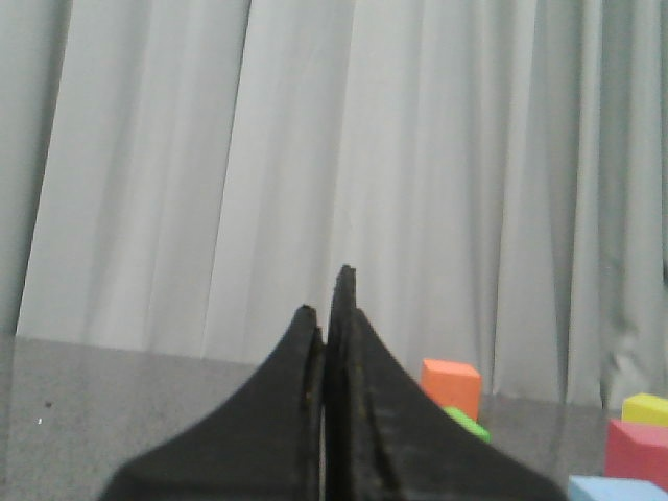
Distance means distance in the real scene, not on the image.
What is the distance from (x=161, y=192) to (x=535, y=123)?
577mm

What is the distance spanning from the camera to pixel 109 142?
2.658ft

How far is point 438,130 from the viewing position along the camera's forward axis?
783 mm

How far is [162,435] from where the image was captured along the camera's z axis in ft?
1.613

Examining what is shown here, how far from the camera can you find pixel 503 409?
703 mm

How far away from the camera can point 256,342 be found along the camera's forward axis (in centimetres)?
78.9

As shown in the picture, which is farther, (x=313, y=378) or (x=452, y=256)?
(x=452, y=256)

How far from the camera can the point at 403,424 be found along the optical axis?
72 mm

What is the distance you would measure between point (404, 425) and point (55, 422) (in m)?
0.530

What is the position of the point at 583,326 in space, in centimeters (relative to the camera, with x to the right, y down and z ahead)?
(37.0, 14.7, 76.5)

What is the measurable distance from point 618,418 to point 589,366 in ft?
0.251

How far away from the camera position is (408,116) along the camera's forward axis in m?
0.789

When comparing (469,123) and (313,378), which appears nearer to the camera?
(313,378)

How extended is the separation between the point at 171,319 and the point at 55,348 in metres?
0.164

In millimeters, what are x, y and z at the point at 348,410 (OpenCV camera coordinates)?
(2, 30, 84)

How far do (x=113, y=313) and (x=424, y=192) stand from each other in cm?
51.6

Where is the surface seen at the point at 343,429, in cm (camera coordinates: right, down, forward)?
(0.2, 3.4, 8.6)

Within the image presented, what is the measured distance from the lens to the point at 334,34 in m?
0.811

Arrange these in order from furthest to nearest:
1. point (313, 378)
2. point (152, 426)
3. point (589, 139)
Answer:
1. point (589, 139)
2. point (152, 426)
3. point (313, 378)

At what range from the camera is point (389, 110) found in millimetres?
792

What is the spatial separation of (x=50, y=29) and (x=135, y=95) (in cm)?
16.4

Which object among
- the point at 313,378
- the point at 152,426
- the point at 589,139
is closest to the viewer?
the point at 313,378
